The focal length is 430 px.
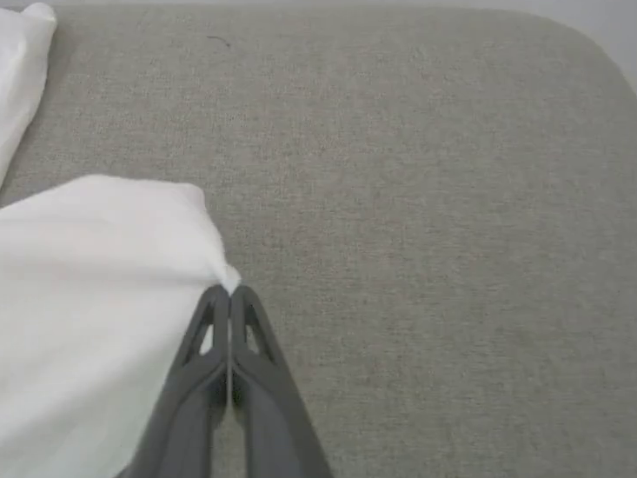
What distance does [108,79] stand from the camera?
258 millimetres

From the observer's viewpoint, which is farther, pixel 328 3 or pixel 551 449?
pixel 328 3

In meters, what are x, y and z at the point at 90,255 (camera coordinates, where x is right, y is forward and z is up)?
(-0.073, 0.128, -0.005)

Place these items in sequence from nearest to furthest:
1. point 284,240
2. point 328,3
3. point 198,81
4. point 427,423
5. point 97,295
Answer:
1. point 97,295
2. point 427,423
3. point 284,240
4. point 198,81
5. point 328,3

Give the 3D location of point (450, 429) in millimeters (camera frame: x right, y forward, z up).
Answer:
(54, 191, -80)

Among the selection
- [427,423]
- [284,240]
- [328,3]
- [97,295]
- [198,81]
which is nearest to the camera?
[97,295]

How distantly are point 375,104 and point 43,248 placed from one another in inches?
8.54

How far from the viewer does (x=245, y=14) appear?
318 millimetres

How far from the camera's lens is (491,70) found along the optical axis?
32.4 cm

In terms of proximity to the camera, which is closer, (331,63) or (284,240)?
(284,240)

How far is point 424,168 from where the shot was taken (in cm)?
26.1

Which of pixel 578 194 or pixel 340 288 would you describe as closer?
pixel 340 288

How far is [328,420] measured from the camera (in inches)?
7.14

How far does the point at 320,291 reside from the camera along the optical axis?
20.8 centimetres

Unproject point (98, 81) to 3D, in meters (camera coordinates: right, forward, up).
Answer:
(-0.141, 0.255, 0.103)

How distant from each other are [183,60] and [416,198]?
0.175 metres

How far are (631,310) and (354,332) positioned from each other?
0.143m

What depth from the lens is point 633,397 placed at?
0.218 m

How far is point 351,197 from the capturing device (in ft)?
0.786

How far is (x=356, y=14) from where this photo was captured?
13.30 inches

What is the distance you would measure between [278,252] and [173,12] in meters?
0.222

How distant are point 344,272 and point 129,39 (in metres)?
0.224

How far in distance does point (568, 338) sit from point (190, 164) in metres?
0.207
